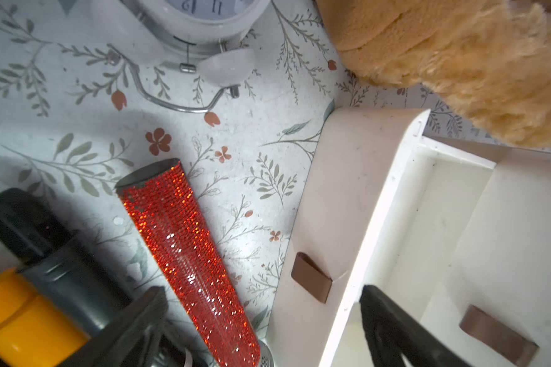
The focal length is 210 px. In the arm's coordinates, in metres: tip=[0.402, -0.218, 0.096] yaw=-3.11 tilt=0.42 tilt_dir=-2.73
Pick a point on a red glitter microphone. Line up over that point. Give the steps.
Red glitter microphone: at (154, 192)
Where the gripper would land: (226, 209)
Offset right in the image: about -0.045 m
Offset up in the image: about 0.034 m
Image right, in the arm's axes = (cos(yaw), sin(yaw)) = (cos(-3.11), sin(-3.11)) = (-1.000, -0.032)
Image up, in the arm's axes = (-sin(yaw), cos(yaw)) = (0.032, -1.000)
Move = offset right * image right + offset up * image up = -0.045 * (-1.000, -0.032) + 0.034 * (0.032, -1.000) = (0.046, -0.033) m
Target = tip + move = (0.402, -0.218) + (0.046, -0.033) = (0.448, -0.251) m
Length of the move = sqrt(0.046^2 + (-0.033)^2) = 0.057 m
Lined up to begin with (within 0.02 m)? 0.057 >= 0.02, so no
